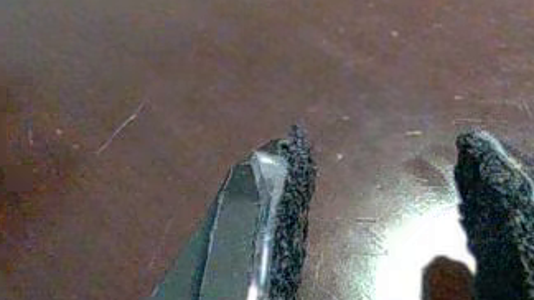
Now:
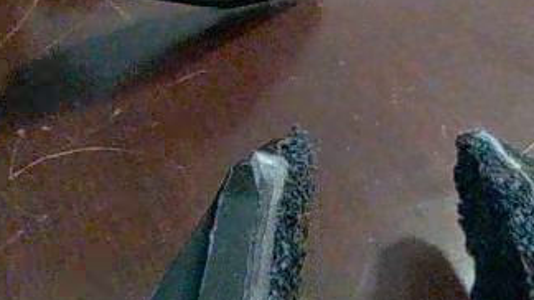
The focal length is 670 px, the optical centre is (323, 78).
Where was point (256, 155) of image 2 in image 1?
on the gripper
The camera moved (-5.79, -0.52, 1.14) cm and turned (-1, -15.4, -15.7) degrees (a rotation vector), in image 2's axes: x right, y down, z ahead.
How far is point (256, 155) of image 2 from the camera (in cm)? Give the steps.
In image 1: it moves with the camera, so can't triangulate
Depth ≈ 9.3 cm
